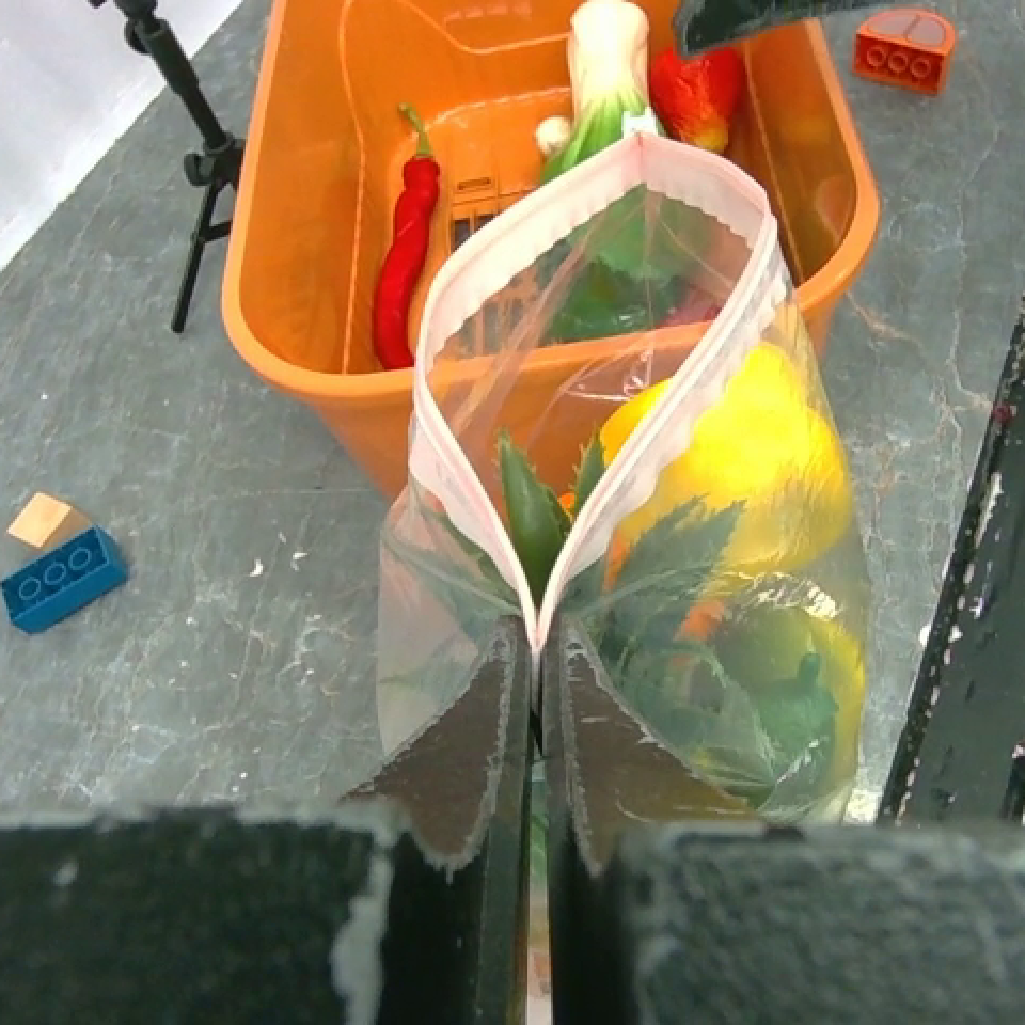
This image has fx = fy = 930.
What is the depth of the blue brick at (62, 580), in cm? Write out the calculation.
Real size ≈ 6.9 cm
Endpoints: (8, 613), (115, 550)
Size in pixels = √((115 - 8)² + (613 - 550)²) = 124 px
Distance from the camera = focal length × real size / size in pixels = 930 × 6.9 / 124 = 51.8 cm
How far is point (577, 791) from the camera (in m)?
0.08
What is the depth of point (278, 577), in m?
0.52
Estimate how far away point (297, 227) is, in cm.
47.3
